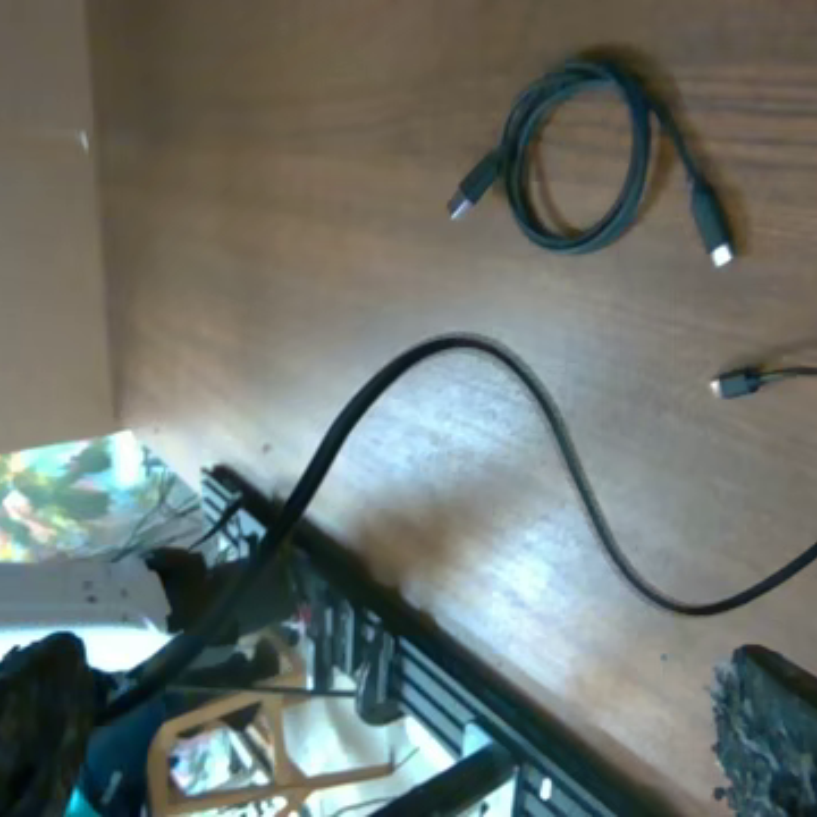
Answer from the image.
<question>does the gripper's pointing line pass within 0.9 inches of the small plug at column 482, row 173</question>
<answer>no</answer>
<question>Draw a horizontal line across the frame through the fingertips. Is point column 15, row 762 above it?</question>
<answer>no</answer>
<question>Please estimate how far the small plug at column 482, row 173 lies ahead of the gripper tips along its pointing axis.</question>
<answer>0.337 meters</answer>
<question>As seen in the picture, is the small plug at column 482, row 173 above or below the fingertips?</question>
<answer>above</answer>
